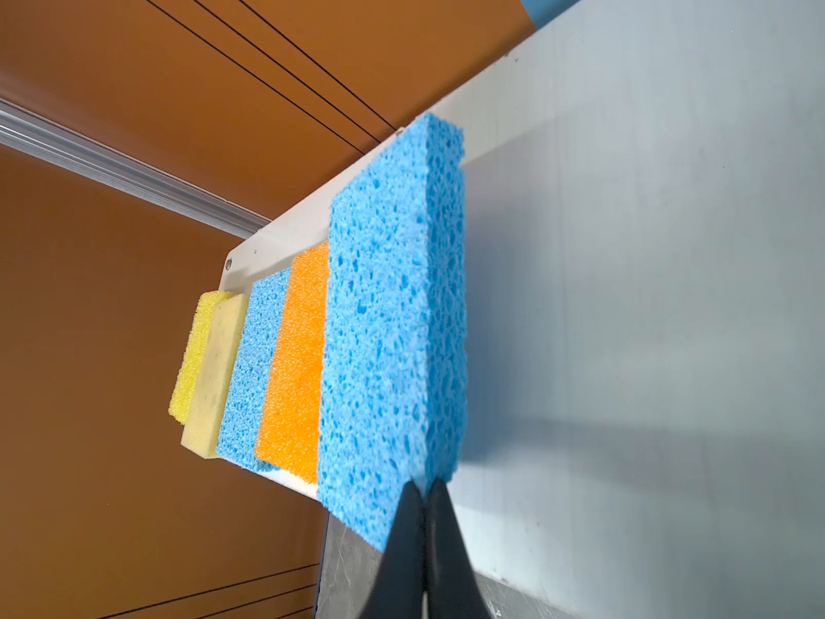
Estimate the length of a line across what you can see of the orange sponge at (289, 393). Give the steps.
True size ~ 11.6 cm
Edge pixels: (285, 469), (298, 256)
Size in pixels = sqrt((298 - 285)**2 + (469 - 256)**2) = 213 px
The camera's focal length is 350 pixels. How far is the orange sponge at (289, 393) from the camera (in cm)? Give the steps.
Depth = focal length * true size / size in pixels = 350 * 11.6 / 213 = 19.1 cm
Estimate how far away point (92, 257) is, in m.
0.551
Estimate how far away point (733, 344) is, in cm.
8.3
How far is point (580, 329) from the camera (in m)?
0.108
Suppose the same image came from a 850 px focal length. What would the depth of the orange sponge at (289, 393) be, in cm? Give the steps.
Depth = focal length * true size / size in pixels = 850 * 11.6 / 213 = 46.3 cm
